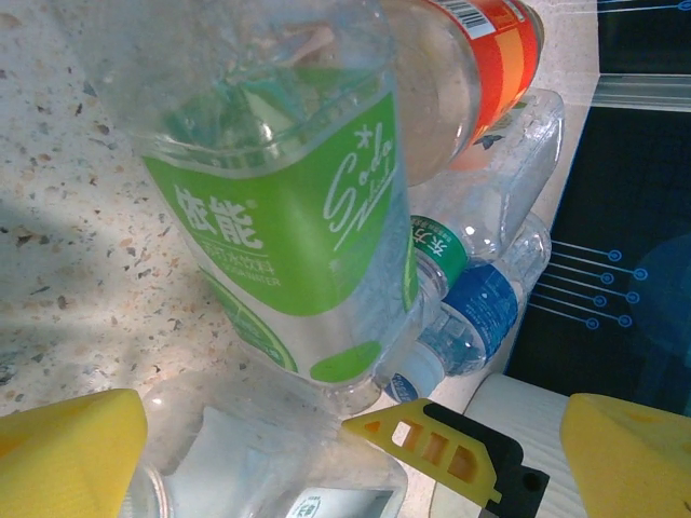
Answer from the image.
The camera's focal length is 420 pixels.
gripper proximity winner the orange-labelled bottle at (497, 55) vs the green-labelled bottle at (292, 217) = The green-labelled bottle
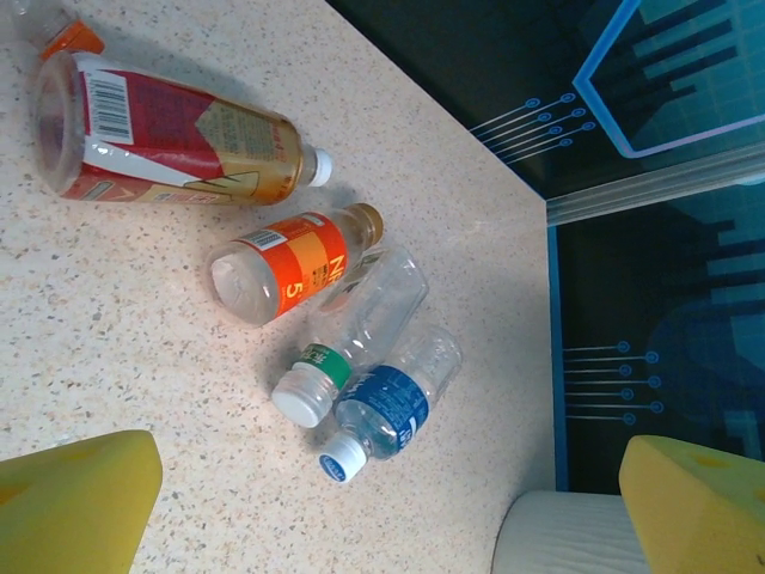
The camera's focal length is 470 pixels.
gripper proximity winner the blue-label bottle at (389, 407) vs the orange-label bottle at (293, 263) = The orange-label bottle
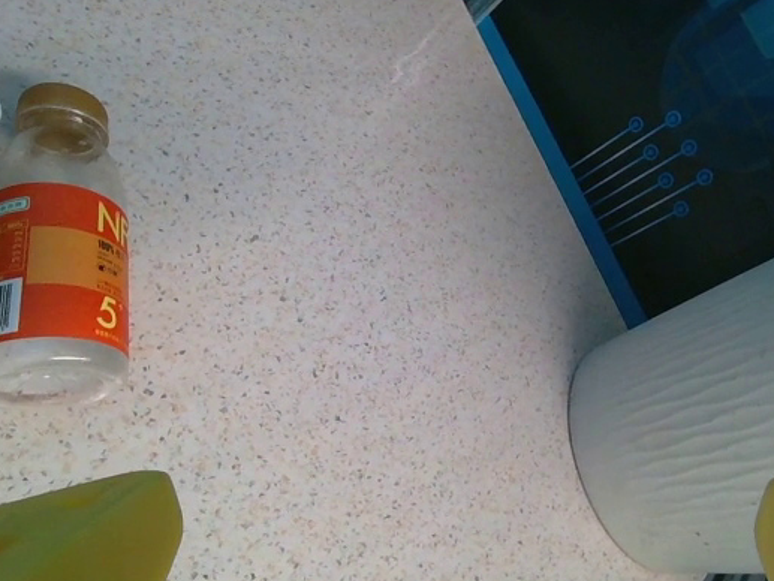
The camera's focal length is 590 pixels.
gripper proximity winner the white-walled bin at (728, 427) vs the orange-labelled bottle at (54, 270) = The orange-labelled bottle
